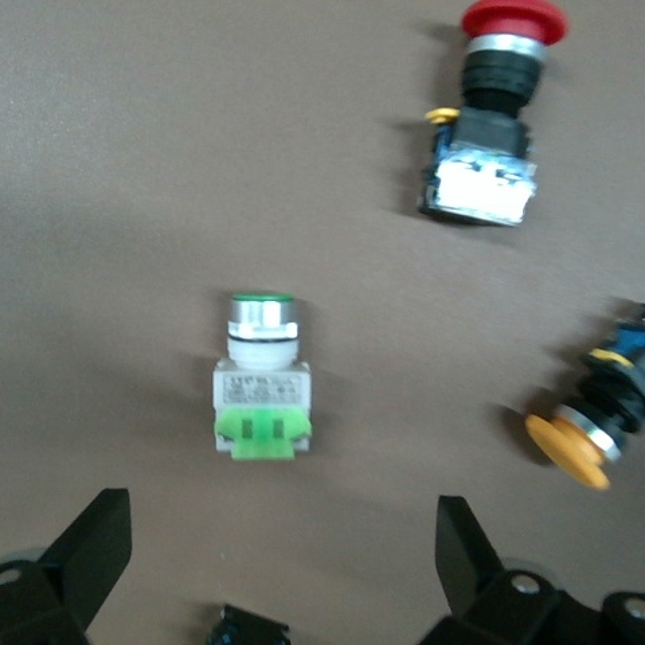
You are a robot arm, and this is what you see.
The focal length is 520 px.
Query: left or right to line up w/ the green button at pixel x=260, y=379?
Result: Left.
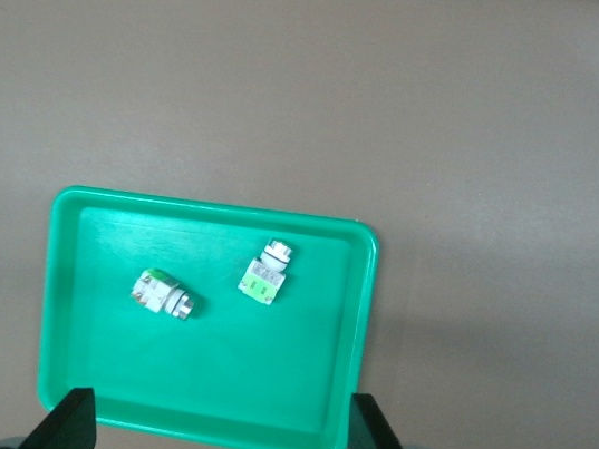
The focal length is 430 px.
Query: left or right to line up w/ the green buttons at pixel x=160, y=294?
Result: Left.
